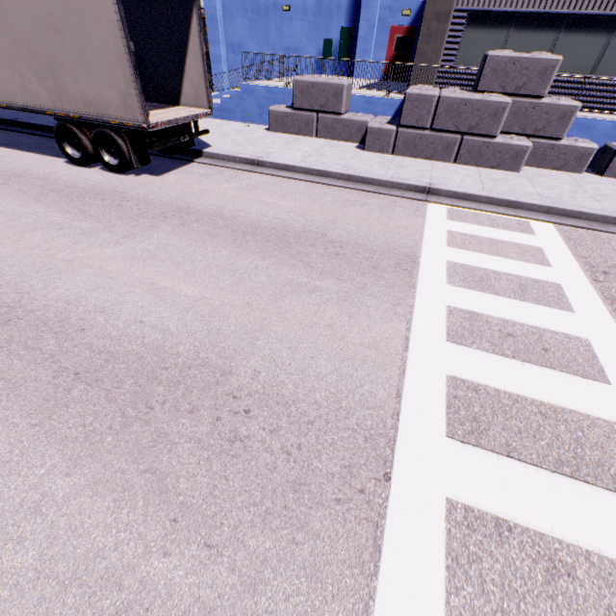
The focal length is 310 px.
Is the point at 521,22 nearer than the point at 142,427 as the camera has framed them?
No

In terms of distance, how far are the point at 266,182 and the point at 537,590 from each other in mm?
8767

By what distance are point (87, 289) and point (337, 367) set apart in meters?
3.80

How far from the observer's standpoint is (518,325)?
4.38m

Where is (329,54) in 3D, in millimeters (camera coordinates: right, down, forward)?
(1328, -15555, 18891)

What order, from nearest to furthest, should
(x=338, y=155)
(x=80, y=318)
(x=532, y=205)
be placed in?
(x=80, y=318) → (x=532, y=205) → (x=338, y=155)

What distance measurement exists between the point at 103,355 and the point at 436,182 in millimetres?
8589

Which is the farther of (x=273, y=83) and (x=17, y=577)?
(x=273, y=83)

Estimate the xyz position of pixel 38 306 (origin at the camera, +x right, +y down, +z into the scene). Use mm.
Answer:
(-3630, -19, 4156)

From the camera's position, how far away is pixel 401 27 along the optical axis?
56.1 ft

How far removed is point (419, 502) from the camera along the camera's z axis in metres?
2.57

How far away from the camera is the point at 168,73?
29.1ft

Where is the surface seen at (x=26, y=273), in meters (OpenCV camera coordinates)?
(-4.30, -0.52, 4.70)

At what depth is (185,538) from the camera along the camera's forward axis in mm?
2301

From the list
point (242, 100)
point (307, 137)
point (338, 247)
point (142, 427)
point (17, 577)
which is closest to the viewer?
point (17, 577)

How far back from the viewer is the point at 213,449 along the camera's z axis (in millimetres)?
2814

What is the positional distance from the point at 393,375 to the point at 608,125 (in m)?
12.4

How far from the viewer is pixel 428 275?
5266 millimetres

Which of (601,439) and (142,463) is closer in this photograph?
(142,463)

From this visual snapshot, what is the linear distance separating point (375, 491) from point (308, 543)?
681 millimetres

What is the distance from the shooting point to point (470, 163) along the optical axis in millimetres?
9852

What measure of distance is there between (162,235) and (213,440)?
4388 mm

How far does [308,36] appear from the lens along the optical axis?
18.8 meters
